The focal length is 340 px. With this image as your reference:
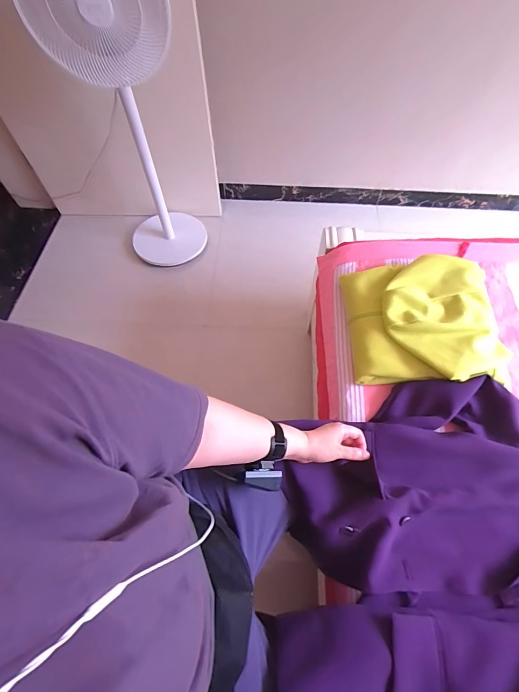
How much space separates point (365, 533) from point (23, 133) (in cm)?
182.3

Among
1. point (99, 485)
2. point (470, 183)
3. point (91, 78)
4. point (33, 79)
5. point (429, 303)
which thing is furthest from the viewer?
point (470, 183)

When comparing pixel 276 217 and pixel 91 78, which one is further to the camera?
pixel 276 217

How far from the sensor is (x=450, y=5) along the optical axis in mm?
893

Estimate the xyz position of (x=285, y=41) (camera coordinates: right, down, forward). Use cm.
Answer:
(8.3, -89.3, 97.3)

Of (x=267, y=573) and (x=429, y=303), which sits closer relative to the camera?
(x=429, y=303)

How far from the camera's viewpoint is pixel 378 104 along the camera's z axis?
125.1 cm

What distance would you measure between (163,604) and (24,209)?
1.98 meters

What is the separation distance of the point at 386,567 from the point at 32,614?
1.749 ft

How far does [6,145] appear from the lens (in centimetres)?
146.2

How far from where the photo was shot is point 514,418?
2.067 ft

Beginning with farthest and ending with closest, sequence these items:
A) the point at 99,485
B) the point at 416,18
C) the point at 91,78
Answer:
1. the point at 91,78
2. the point at 416,18
3. the point at 99,485

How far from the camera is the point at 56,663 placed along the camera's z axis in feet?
0.71

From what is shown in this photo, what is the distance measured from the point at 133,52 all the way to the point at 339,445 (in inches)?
47.05

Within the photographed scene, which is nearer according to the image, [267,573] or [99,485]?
[99,485]

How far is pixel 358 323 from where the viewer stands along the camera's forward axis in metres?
0.74

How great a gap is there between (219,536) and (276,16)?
1.19 metres

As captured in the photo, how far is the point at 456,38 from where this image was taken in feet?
3.26

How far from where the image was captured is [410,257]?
2.729 ft

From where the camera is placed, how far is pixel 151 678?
288 mm

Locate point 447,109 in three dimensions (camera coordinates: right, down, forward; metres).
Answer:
(0.732, -0.911, 1.250)

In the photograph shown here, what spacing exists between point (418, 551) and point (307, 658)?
236 millimetres

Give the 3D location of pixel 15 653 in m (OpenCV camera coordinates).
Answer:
(-0.124, 0.158, 0.184)
